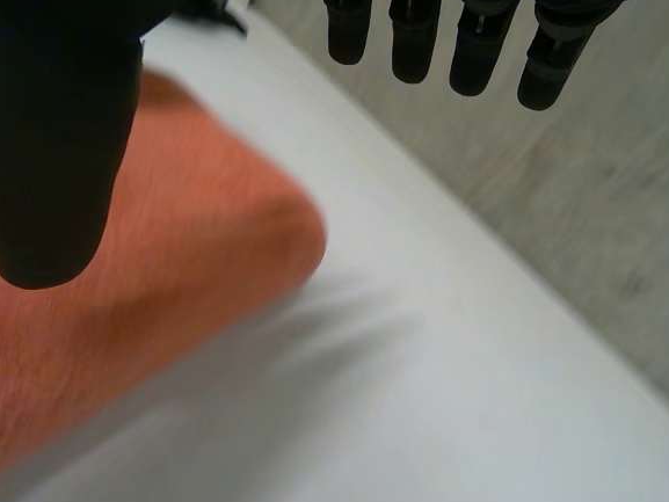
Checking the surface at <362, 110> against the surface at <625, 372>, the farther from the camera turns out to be the surface at <362, 110>.
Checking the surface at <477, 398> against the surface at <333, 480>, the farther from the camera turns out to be the surface at <477, 398>.
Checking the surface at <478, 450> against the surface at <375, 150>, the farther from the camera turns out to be the surface at <375, 150>.
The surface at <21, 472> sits 14.5 centimetres from the camera.
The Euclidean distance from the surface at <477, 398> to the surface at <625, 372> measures 31.9 centimetres.
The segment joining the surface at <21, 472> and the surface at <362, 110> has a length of 67.0 centimetres.
